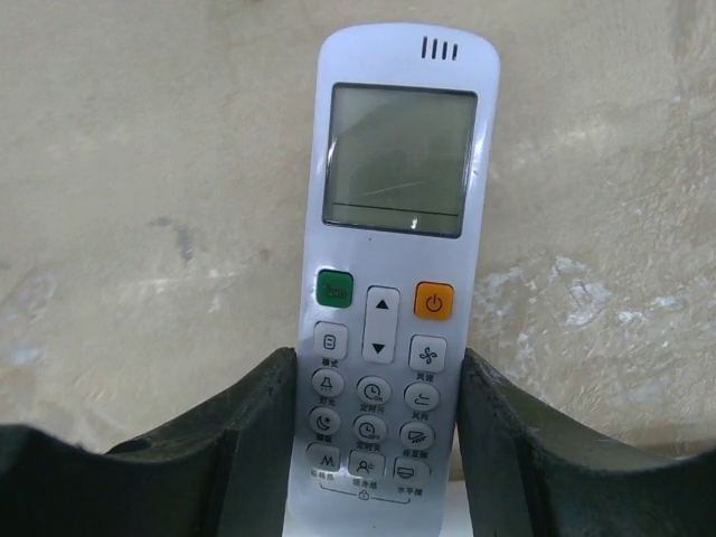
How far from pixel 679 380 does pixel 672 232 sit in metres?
0.051

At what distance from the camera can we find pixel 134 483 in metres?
0.032

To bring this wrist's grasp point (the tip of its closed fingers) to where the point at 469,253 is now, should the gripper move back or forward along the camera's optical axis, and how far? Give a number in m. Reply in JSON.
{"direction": "back", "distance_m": 0.029}

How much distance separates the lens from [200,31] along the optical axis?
0.524ft

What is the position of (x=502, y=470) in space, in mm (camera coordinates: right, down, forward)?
(10, 13, 32)

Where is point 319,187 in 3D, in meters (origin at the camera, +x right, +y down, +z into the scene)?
(-0.009, -0.020, 0.123)

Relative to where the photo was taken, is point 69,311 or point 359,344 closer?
point 359,344

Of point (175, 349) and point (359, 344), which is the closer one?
point (359, 344)

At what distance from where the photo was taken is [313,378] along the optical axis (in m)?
0.130

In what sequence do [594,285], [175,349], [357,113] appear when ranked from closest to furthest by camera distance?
[357,113], [594,285], [175,349]

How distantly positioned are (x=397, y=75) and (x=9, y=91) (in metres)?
0.139

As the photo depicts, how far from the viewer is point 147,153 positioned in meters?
0.168

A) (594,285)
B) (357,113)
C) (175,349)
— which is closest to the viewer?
(357,113)

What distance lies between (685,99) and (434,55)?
0.091m

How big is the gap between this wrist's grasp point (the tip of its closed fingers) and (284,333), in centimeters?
4.0

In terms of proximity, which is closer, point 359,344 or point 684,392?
point 359,344

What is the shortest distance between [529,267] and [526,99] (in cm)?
5.4

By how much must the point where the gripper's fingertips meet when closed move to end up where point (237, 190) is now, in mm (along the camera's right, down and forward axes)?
(-47, -54, 18)

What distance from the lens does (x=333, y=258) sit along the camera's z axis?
0.406ft

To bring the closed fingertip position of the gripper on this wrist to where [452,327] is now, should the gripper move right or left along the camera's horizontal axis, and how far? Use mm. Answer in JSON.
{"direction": "right", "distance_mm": 17}

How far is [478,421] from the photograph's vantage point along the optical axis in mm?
99

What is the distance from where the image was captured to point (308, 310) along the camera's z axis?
0.127 m

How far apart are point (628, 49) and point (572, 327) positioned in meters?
0.089

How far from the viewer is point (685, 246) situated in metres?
0.152

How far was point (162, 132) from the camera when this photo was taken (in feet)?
0.545

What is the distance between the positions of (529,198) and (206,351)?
124mm

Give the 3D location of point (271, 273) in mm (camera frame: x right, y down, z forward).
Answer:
(-30, 2, 169)
